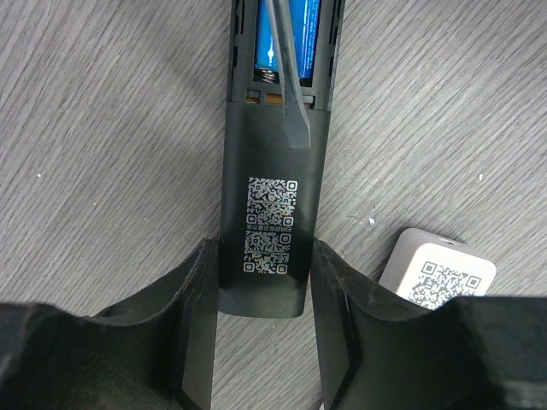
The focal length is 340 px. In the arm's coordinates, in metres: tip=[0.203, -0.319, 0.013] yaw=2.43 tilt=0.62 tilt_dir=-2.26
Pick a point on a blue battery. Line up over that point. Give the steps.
Blue battery: pixel (304, 46)
Where the gripper would land: (266, 247)
Offset right in the picture ≈ 0.014 m
Offset up in the picture ≈ 0.079 m
Picture right, in the arm's axes = (cos(yaw), sin(yaw)) = (cos(2.43), sin(2.43)) = (-0.757, 0.653)
Picture up, in the arm's axes = (-sin(yaw), cos(yaw)) = (-0.653, -0.757)
Move = offset right × picture right + offset up × picture up = 0.014 × (-0.757, 0.653) + 0.079 × (-0.653, -0.757) = (-0.062, -0.051) m
New position = tip + move = (0.203, -0.319) + (-0.062, -0.051) = (0.141, -0.370) m
Length of the move = √((-0.062)² + (-0.051)²) = 0.080 m
Already lined up (within 0.02 m)? 0.080 ≥ 0.02, so no
